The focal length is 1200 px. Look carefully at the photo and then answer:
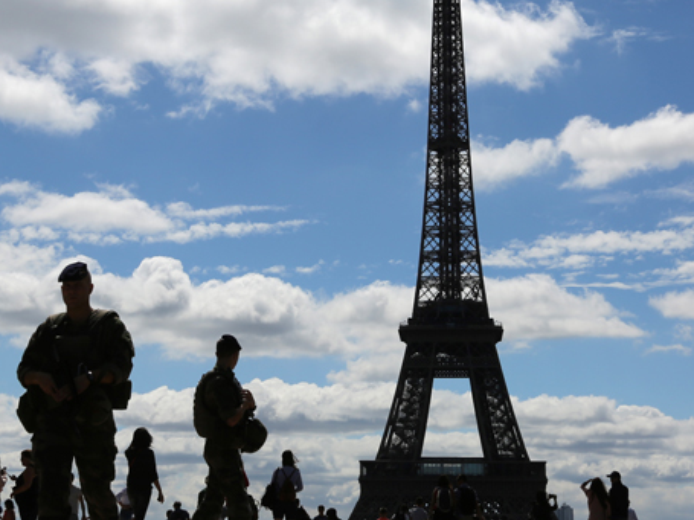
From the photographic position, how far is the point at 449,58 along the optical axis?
74629mm

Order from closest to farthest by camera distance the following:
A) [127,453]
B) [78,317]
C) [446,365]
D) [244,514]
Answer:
[78,317] < [244,514] < [127,453] < [446,365]

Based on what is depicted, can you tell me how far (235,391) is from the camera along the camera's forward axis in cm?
977

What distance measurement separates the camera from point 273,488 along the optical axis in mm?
19822

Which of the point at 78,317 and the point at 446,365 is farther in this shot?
the point at 446,365

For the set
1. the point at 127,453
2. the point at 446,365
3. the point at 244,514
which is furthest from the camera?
the point at 446,365

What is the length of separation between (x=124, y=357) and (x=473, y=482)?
56363 millimetres

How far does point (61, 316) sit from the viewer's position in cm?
781

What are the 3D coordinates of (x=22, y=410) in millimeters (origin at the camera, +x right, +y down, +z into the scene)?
(-2084, 968, 7695)

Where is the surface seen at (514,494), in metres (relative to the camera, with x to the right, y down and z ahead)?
(8.59, 12.03, 62.48)

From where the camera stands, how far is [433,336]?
68.0 metres

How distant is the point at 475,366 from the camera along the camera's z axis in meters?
67.7

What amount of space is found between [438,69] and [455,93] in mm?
1949

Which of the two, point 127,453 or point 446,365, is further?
point 446,365

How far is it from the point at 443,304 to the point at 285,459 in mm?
50570

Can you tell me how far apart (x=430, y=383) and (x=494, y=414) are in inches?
155

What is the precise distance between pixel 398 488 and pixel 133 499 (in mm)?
45373

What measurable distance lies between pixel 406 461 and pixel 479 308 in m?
10.6

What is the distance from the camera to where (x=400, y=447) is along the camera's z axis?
64859 millimetres

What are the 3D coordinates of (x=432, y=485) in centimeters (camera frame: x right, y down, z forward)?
(436, 1156, 6230)

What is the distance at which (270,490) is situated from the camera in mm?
19931

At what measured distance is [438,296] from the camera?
2766 inches
